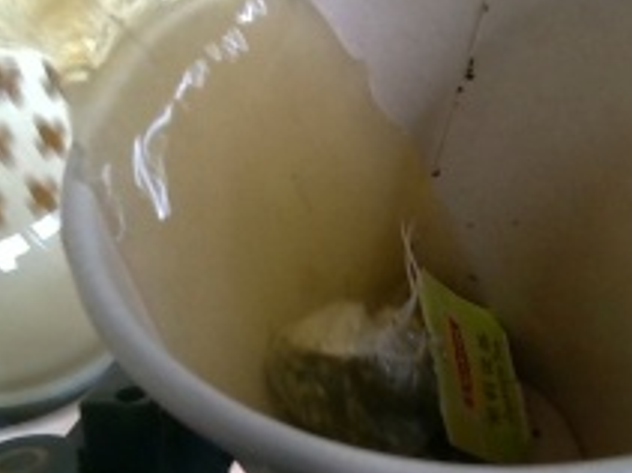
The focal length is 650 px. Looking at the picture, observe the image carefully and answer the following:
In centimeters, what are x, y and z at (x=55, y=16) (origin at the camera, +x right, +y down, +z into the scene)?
(-9.0, -7.6, 24.0)

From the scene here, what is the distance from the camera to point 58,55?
240mm

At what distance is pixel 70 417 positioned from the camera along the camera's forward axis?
0.816 feet

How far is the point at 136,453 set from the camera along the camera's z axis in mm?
71

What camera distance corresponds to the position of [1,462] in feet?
0.22

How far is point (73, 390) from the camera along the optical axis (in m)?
0.25

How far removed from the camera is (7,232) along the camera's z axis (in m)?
0.23

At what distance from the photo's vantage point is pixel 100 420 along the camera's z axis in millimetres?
71

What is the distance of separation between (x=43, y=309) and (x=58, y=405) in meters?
0.04

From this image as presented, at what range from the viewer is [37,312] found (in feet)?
0.78

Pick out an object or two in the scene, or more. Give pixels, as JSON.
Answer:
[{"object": "paper cup", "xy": [486, 264]}, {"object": "yellow-green tag", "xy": [477, 375]}]

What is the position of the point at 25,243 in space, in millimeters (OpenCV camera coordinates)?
(-100, 3, 233)
